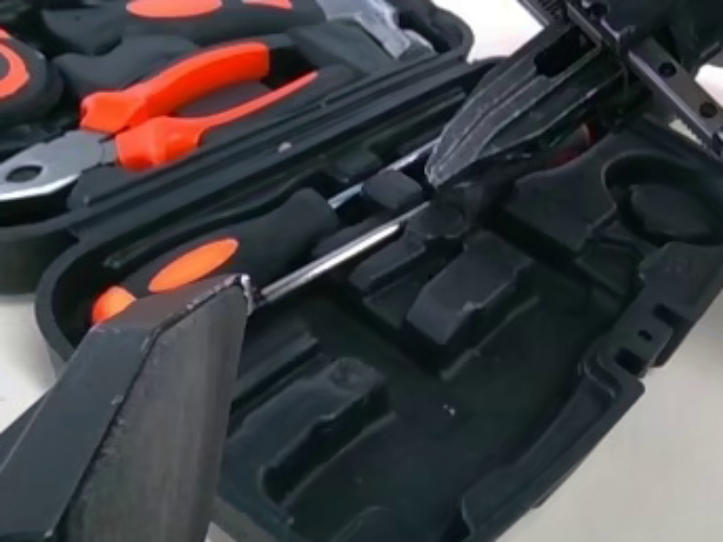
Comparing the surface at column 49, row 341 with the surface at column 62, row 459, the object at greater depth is the surface at column 49, row 341.
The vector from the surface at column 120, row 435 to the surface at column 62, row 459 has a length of 0.5cm.
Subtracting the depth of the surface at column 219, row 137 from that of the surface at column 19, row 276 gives -4.6cm.
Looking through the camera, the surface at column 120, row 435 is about 6.9cm away.
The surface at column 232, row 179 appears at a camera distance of 26.4cm.
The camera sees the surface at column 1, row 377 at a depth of 21.5cm.
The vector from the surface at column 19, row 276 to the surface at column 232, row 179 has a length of 6.7cm.
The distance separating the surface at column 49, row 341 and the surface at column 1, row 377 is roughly 1.5cm.
